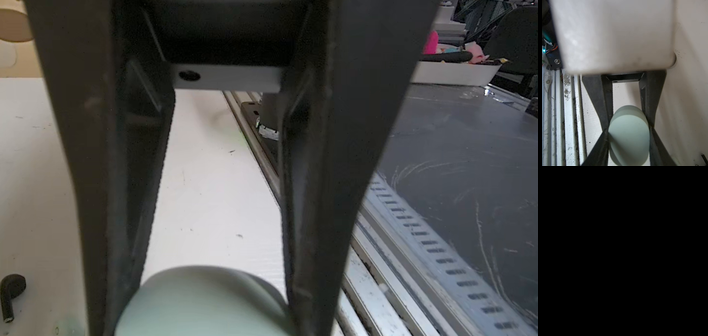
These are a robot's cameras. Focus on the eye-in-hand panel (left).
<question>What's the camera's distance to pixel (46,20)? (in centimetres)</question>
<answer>It's 5.4 centimetres away.</answer>
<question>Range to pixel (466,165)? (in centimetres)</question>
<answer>45.9 centimetres or so.</answer>
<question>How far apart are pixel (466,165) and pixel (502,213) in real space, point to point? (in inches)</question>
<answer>roughly 3.5 inches</answer>
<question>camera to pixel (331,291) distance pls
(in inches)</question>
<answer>Its depth is about 2.8 inches.</answer>
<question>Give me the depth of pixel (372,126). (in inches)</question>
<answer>It's 2.5 inches away.</answer>
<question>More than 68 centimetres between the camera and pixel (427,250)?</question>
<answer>No</answer>
